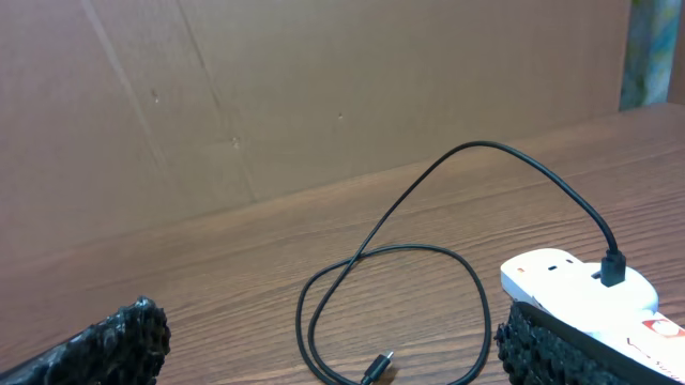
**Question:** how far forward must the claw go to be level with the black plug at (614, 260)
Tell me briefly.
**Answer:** About 11.4 centimeters.

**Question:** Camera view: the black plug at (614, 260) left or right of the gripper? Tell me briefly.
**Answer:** Confirmed: right.

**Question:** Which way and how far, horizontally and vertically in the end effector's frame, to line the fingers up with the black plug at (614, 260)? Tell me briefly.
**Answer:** You'd move 17.9 centimeters to the right and 6.3 centimeters down.

